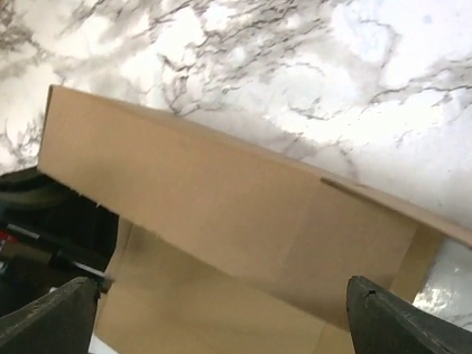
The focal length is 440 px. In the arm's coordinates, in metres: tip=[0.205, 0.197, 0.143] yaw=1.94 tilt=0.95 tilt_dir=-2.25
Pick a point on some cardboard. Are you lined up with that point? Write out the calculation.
Cardboard: pixel (242, 242)
Going straight down, the gripper lands at: (276, 271)
Error right in the picture ≈ -0.015 m
Error up in the picture ≈ 0.010 m
Picture right, in the arm's axes = (cos(yaw), sin(yaw)) = (cos(1.94), sin(1.94)) = (-0.361, 0.933)
Picture up, in the arm's axes = (-sin(yaw), cos(yaw)) = (-0.933, -0.361)
Move = error right · picture right + error up · picture up = -0.015 · (-0.361, 0.933) + 0.010 · (-0.933, -0.361) = (-0.004, -0.018) m
Goal = tip + move = (0.205, 0.197) + (-0.004, -0.018) = (0.201, 0.179) m
Distance to move = √((-0.004)² + (-0.018)²) = 0.018 m
Lined up (within 0.02 m)? 0.018 < 0.02, so yes
